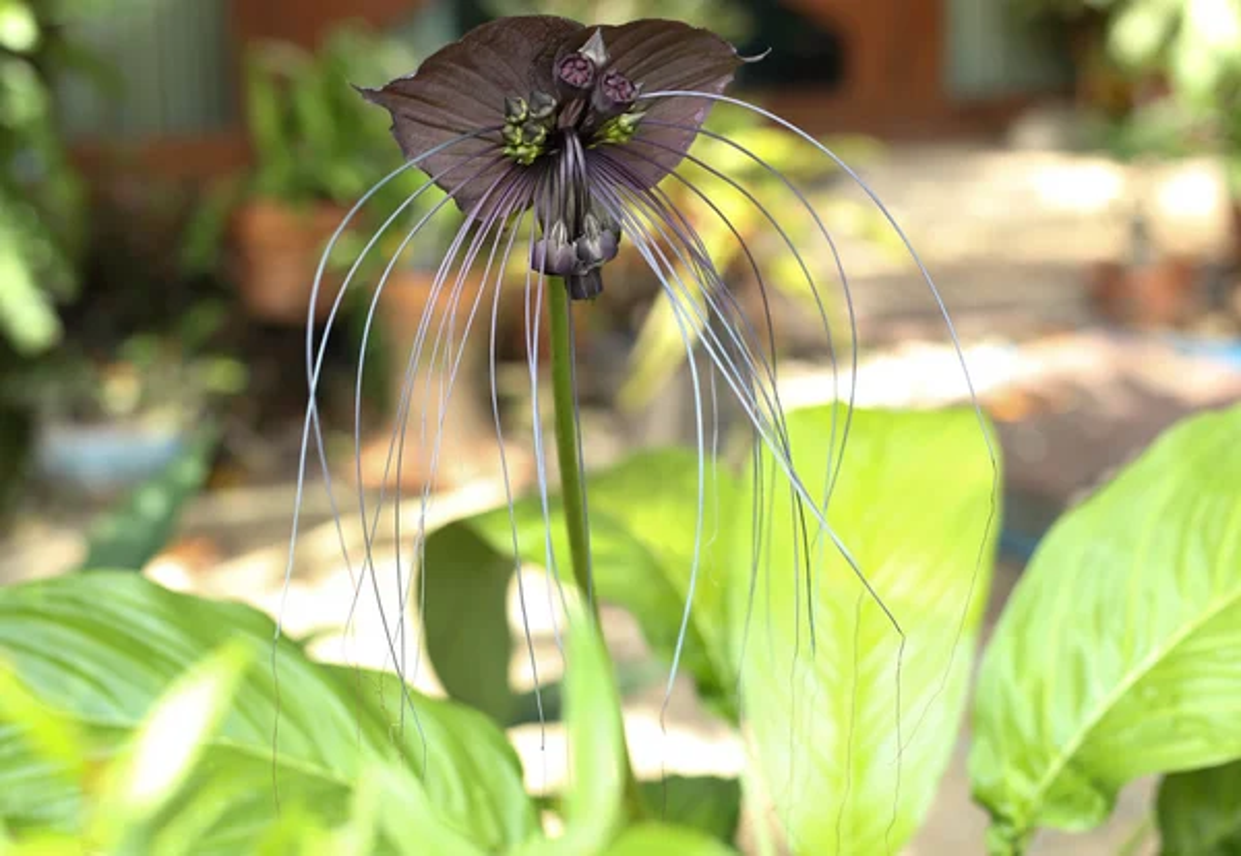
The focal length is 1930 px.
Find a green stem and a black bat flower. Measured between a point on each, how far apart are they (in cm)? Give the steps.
Green stem: at (578, 488), depth ≈ 96.6 cm
Black bat flower: at (569, 216), depth ≈ 89.8 cm
Difference across the image ≈ 12.9 cm
Depth difference = 96.6 - 89.8 = 6.8 cm
Straight-line distance = sqrt(difference across the image^2 + depth difference^2) = sqrt(12.9^2 + 6.8^2) = 14.6 cm
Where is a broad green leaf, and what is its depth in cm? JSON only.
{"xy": [619, 571], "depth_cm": 123.7}
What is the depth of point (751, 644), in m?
1.207
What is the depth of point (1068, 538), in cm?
124.0
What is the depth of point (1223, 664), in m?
1.136
